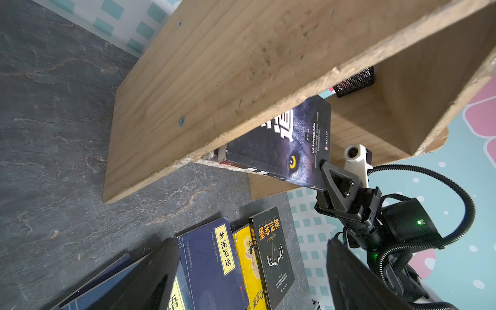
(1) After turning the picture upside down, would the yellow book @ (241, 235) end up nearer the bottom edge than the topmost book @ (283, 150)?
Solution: no
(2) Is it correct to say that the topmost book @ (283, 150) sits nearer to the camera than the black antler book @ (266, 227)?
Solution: yes
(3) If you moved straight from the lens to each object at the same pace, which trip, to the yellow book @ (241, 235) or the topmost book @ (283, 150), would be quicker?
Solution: the topmost book
